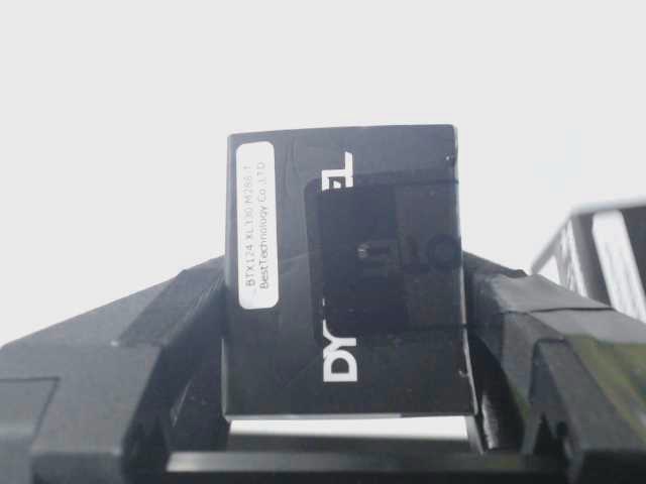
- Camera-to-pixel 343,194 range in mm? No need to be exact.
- 129 mm
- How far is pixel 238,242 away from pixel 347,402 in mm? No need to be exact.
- 38 mm
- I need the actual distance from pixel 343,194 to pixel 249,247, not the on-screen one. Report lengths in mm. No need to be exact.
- 21 mm
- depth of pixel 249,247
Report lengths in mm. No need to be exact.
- 130 mm
